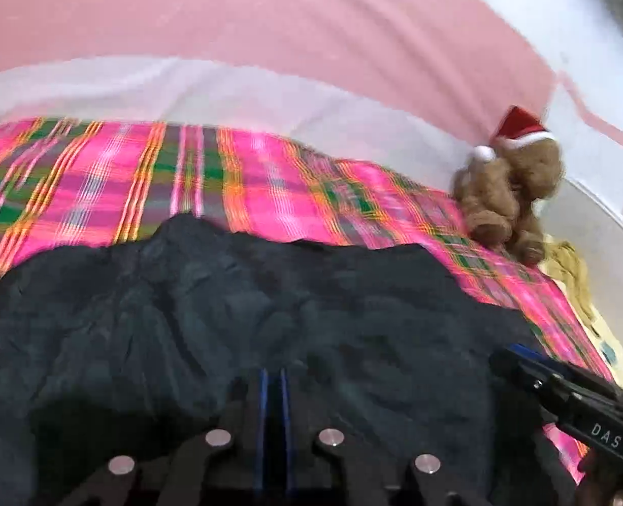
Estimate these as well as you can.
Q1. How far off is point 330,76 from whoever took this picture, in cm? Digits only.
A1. 62.7

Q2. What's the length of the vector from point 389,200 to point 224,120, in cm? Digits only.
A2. 39.4

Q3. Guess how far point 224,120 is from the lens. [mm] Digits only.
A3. 623

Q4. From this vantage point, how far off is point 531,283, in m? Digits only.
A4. 0.683

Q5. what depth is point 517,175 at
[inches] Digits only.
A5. 27.9

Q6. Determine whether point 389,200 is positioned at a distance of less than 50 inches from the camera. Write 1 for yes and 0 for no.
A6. 1

